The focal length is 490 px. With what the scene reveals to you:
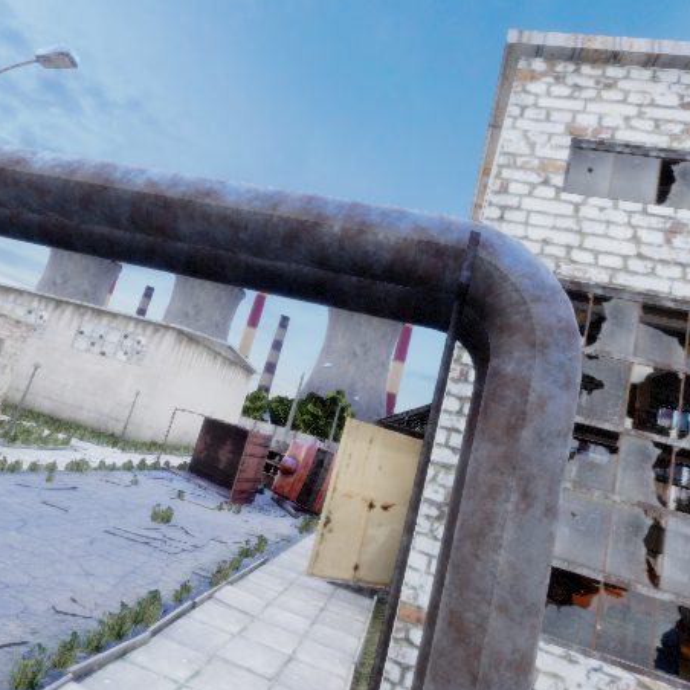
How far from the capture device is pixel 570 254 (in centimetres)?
783

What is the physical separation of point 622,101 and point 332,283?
7.03 m

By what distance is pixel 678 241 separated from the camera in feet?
25.1

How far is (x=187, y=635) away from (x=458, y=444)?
5.34 m

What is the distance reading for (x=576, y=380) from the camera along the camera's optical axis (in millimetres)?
3189

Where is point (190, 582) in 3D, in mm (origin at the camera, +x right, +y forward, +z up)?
(-3278, 10311, -4976)

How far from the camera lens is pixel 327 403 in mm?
68688

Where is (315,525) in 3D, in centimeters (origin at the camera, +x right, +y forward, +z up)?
(-127, 2031, -741)

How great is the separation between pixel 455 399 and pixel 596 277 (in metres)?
2.90

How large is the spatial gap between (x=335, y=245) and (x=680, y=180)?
35.6 feet

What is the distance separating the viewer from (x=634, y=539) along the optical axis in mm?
22291

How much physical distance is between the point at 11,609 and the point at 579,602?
1688cm

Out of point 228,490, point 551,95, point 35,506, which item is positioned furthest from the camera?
point 228,490

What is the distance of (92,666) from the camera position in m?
6.20

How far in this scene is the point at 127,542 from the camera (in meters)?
11.7

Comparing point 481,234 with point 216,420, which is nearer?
point 481,234

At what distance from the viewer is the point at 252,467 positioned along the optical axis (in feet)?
70.1

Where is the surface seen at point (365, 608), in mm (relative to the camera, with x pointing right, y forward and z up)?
(469, 12060, -6354)

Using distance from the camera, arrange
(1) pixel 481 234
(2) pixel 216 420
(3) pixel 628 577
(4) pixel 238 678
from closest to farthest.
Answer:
1. (1) pixel 481 234
2. (4) pixel 238 678
3. (3) pixel 628 577
4. (2) pixel 216 420

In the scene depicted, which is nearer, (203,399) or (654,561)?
(203,399)

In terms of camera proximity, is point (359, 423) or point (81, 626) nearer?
point (81, 626)

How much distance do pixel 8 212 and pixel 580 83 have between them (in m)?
9.05

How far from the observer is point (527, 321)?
3.23 meters
